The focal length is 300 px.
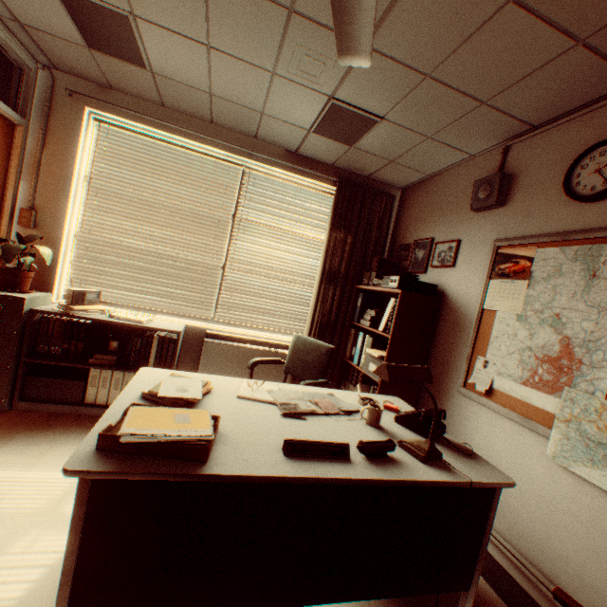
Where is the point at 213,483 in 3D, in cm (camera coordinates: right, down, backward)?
(-38, 77, -130)

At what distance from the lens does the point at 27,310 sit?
9.91 feet

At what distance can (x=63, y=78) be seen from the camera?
10.8 ft

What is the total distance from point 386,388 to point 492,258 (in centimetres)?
160

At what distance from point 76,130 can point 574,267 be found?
4.89 m

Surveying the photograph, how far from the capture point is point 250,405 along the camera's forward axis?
1.96 metres

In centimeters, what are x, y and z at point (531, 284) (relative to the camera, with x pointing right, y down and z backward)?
(178, -15, -237)

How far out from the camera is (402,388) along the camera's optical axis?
10.6ft

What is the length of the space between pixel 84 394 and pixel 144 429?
2.71 m

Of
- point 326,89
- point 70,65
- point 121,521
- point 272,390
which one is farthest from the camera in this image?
point 70,65

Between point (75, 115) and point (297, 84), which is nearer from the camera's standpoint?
point (297, 84)

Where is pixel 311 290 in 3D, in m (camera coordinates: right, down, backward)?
(0.12, -0.19, -4.45)

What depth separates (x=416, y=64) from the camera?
2.17 metres

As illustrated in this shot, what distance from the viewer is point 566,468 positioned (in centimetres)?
190

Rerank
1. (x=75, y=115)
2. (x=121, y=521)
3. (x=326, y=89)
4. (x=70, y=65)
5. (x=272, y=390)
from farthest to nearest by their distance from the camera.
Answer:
1. (x=75, y=115)
2. (x=70, y=65)
3. (x=326, y=89)
4. (x=272, y=390)
5. (x=121, y=521)

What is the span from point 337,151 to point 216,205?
168 cm

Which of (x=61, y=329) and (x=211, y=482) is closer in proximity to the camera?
(x=211, y=482)

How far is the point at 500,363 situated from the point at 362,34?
8.09 feet

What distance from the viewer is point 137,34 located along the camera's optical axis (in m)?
2.47

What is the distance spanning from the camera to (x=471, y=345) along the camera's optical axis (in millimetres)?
2770

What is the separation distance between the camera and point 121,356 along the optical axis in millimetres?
3707

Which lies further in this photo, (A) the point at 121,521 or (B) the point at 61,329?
(B) the point at 61,329

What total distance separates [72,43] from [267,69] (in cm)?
186
